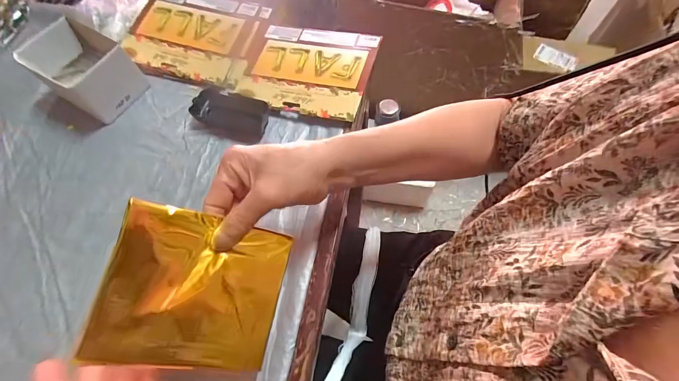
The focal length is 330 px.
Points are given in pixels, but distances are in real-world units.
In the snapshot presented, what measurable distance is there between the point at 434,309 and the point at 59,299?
426 mm

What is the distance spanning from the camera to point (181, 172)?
0.462 metres

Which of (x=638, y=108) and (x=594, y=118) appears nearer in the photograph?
(x=638, y=108)

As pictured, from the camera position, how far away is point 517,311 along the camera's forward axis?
22.4 cm

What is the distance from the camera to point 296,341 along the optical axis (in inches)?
13.76

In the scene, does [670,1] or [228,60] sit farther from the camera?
[670,1]

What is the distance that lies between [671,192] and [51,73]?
698mm

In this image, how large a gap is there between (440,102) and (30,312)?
1051 millimetres

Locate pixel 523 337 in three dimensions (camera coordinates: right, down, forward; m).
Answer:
(0.116, 0.093, 0.211)

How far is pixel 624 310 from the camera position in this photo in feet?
0.528

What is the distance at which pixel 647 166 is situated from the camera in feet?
0.672

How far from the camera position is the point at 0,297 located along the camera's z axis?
1.303ft

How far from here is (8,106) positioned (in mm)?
517

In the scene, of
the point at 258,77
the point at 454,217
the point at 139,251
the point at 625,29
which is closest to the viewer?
the point at 139,251

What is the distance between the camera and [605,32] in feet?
4.344

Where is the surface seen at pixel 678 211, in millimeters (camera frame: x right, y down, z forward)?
(161, 10, 159)

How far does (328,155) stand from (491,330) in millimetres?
184

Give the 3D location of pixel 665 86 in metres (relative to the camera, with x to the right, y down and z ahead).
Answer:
(0.210, -0.067, 0.216)

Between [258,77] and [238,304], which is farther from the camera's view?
[258,77]

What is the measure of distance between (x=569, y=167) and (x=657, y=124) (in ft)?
0.169

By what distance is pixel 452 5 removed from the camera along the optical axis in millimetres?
1066

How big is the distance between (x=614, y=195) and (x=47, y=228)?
595mm

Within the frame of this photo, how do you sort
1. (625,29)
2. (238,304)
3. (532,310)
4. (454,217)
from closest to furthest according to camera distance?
(532,310), (238,304), (454,217), (625,29)
